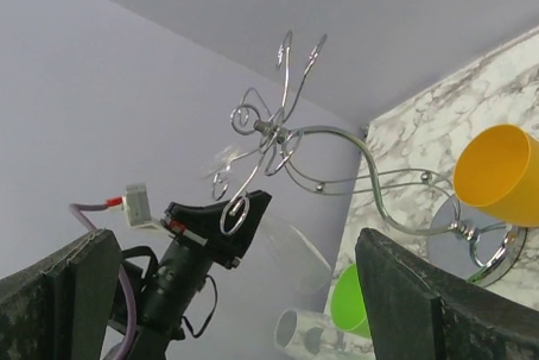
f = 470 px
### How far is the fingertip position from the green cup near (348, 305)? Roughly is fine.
Distance is 439mm.

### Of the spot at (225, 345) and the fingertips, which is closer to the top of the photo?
The fingertips are closer to the top edge than the spot at (225, 345).

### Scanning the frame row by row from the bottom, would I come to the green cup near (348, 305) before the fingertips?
Yes.

